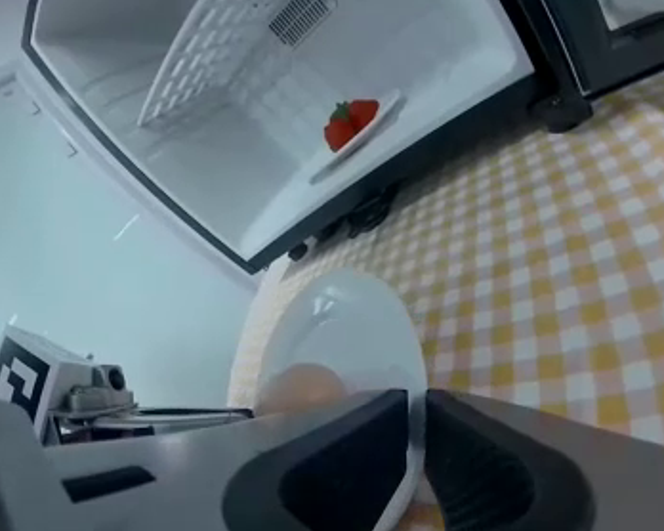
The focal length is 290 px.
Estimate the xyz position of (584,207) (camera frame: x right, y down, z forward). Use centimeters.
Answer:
(13.0, -3.1, 11.1)

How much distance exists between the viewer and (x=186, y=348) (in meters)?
1.410

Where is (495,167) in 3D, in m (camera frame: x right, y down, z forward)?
(0.126, -0.079, 0.196)

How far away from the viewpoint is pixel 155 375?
1272 millimetres

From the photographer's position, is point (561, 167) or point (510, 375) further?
point (561, 167)

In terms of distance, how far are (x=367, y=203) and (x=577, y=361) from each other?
0.223 m

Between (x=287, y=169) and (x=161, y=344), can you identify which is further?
(x=161, y=344)

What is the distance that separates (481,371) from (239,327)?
1640 mm

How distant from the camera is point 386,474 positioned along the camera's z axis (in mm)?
88

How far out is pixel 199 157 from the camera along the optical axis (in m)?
0.385

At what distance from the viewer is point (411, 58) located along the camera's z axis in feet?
1.069

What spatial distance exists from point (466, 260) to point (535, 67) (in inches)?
5.85

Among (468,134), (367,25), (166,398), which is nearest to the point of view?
(468,134)

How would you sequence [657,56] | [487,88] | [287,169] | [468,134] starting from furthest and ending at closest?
[287,169]
[468,134]
[487,88]
[657,56]

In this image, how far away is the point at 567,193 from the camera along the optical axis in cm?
12.5

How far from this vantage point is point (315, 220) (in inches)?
12.21

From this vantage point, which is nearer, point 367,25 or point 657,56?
point 657,56

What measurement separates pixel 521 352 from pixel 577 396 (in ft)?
0.101

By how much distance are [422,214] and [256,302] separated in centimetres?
33.8

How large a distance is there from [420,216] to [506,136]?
107mm

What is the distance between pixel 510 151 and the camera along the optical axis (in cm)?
19.0

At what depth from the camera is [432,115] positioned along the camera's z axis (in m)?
0.205

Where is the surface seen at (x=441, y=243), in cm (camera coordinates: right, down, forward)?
(7.7, -1.6, 19.4)
